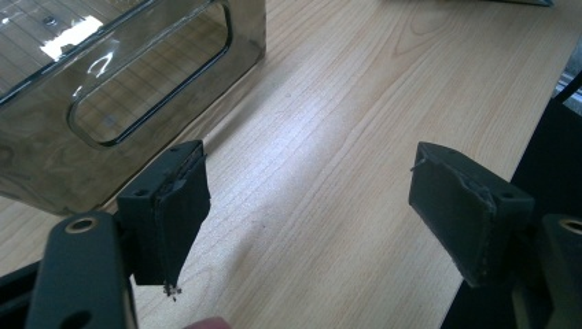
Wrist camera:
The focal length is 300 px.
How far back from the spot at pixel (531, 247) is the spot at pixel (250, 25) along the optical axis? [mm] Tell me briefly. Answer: Just about 97 millimetres.
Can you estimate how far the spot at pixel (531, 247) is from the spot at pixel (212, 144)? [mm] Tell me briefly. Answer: Around 147 millimetres, point to point.
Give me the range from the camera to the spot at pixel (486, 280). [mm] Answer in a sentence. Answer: It's roughly 74 millimetres from the lens.
